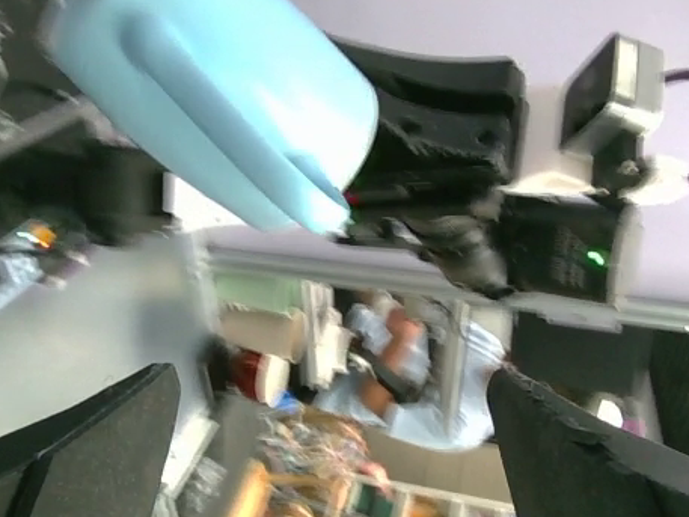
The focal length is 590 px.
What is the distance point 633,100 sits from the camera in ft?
0.773

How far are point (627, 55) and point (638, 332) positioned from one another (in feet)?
2.503

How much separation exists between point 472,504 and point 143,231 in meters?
3.914

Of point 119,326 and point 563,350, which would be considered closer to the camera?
point 119,326

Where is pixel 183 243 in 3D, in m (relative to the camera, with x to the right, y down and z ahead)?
(-0.230, -0.021, 0.840)

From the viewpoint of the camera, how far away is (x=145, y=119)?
8.13 inches

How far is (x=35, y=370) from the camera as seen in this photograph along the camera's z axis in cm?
57.7

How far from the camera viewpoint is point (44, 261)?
0.577m

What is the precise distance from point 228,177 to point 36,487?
0.150m

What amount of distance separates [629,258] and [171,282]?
0.640 m

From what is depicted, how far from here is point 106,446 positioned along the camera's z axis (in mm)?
100

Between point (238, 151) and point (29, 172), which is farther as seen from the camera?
point (29, 172)

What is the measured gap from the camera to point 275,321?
96.5 cm

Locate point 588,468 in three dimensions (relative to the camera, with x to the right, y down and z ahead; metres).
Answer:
(0.038, 0.033, 0.090)

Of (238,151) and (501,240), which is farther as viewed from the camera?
(501,240)

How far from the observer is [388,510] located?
3.905 meters

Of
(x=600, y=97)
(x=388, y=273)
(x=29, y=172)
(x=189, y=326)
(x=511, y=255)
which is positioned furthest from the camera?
(x=189, y=326)

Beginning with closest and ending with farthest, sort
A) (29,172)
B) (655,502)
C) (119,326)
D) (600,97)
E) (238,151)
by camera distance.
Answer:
(655,502) < (238,151) < (600,97) < (29,172) < (119,326)

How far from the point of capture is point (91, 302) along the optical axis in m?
0.654

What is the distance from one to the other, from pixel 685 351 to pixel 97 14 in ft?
10.277

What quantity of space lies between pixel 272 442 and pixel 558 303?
374.5 cm

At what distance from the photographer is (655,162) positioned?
25.3 centimetres

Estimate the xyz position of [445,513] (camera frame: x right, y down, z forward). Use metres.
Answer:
(0.684, 1.723, 3.860)
